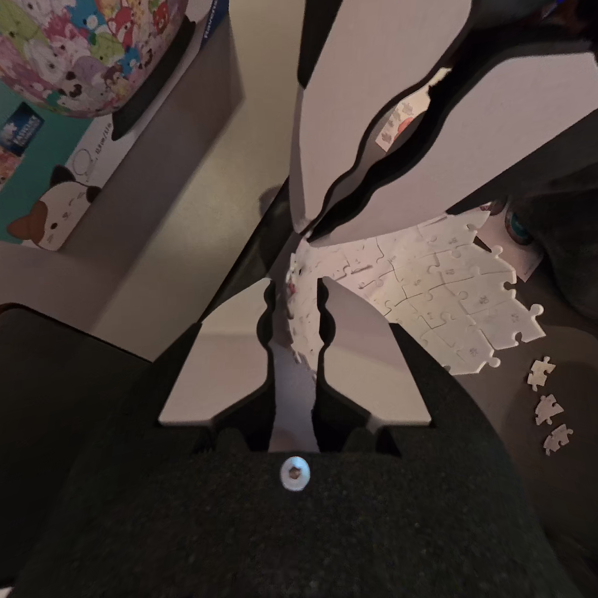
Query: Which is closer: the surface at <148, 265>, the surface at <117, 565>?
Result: the surface at <117, 565>
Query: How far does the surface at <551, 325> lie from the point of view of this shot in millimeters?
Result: about 271 mm
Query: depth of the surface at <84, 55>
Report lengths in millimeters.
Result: about 97 mm
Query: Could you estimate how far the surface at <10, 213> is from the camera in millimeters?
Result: about 105 mm
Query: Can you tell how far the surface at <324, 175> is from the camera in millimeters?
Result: about 87 mm
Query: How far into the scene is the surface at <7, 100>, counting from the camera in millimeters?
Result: about 82 mm
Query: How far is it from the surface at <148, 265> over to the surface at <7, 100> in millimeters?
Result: about 89 mm
